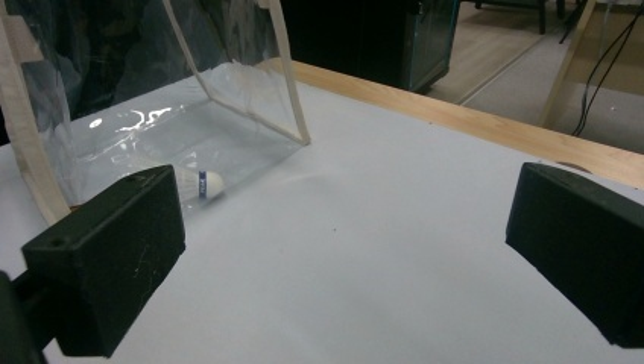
Q: What is the distance between the camera and the shuttlecock at (199,184) in cm? No need to be exact.
A: 31 cm.
Q: Estimate the camera's range to point (350,308). Answer in cm. No need to be exact.
A: 23 cm.
Q: I need to know: is point (524,32) over 190 cm from the camera? Yes or no?
A: Yes.
Q: Find the depth of point (629,160). Answer in cm. No need to be exact.
A: 36 cm.
Q: Determine the additional camera distance of point (418,340) over point (615,278). Answer in cm. No need to be exact.
A: 14 cm.
Q: Calculate the distance from point (418,340) to the shuttlecock at (199,184). Answer in cm. No need to be exact.
A: 22 cm.
Q: I want to know how far point (632,176) is from the camera. Answer in cm. No need to be exact.
A: 34 cm.
Q: how far apart point (629,160) and point (350,308)
Answer in cm. No need to be exact.
A: 36 cm.
